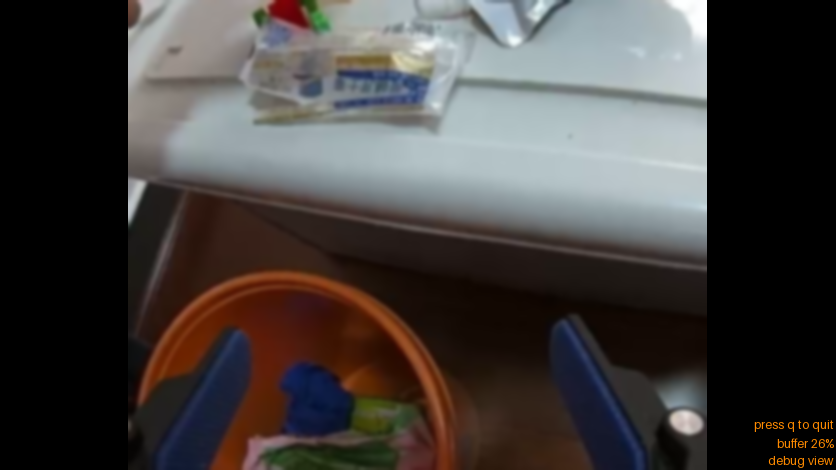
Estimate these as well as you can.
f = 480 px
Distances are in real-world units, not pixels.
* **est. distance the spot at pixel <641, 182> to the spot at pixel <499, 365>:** 36.9cm.
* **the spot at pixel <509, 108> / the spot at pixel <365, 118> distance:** 7.0cm.
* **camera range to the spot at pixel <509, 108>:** 20.8cm.
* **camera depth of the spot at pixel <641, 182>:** 17.3cm.
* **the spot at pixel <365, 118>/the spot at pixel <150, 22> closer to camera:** The spot at pixel <365, 118>.
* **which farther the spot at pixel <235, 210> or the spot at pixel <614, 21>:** The spot at pixel <235, 210>.
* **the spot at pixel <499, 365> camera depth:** 50.5cm.
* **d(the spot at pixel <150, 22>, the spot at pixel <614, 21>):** 37.3cm.
